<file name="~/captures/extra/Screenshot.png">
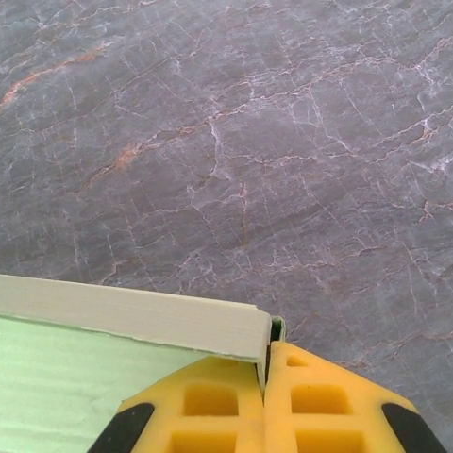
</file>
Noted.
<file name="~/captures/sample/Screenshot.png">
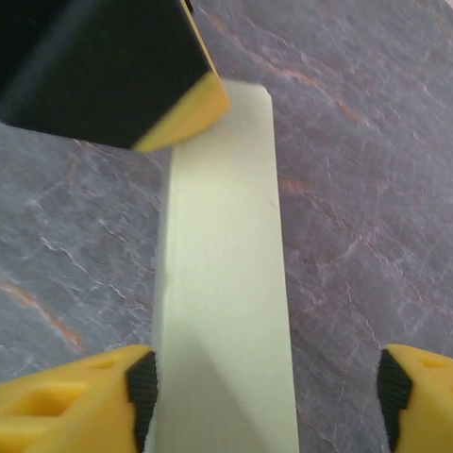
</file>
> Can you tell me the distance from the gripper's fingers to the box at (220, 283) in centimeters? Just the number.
3.6
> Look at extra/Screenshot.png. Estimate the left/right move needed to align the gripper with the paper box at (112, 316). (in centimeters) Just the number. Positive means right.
-3.9
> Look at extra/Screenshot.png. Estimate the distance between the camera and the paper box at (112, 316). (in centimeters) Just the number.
9.3
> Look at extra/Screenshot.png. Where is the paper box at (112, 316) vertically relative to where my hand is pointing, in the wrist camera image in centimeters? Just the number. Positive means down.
-1.0
